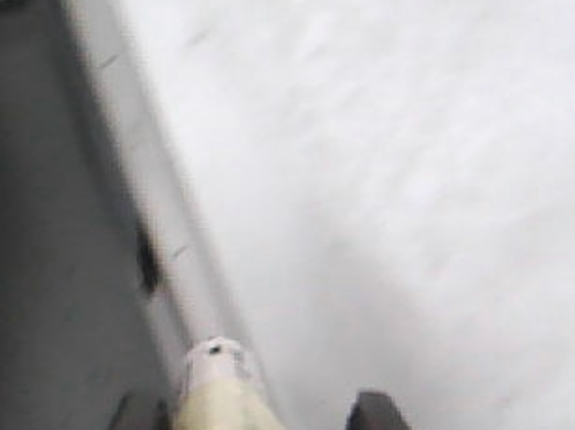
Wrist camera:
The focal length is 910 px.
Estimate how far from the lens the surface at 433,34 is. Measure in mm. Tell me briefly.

About 262 mm.

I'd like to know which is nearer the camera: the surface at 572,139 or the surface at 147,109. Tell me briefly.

The surface at 572,139 is the nearer one.

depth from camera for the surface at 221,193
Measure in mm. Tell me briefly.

Somewhere near 309 mm.

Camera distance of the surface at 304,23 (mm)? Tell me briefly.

The depth is 289 mm.

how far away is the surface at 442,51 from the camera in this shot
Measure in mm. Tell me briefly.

Roughly 260 mm.

